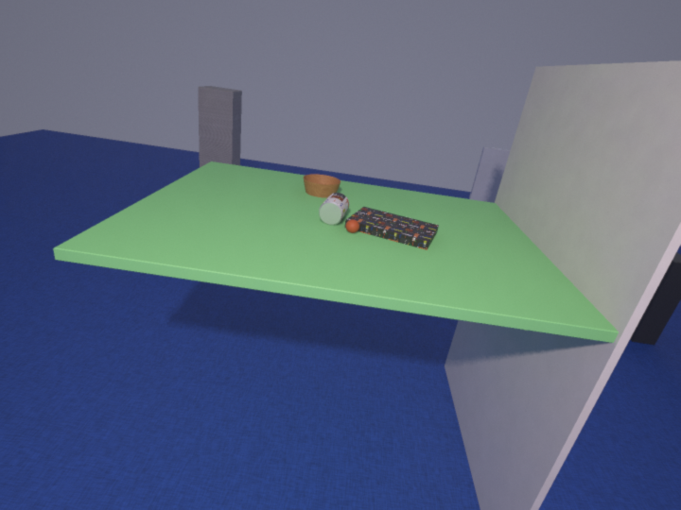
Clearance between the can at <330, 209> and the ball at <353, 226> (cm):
2.7
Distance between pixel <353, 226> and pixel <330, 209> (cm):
9.1
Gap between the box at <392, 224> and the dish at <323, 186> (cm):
16.6
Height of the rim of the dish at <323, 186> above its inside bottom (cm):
4.9
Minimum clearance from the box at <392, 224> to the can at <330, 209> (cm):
1.1
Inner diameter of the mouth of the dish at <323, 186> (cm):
13.5
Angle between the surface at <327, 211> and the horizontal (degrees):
90
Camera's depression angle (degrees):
25
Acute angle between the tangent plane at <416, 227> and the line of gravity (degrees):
90
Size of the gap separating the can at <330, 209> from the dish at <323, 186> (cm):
14.4
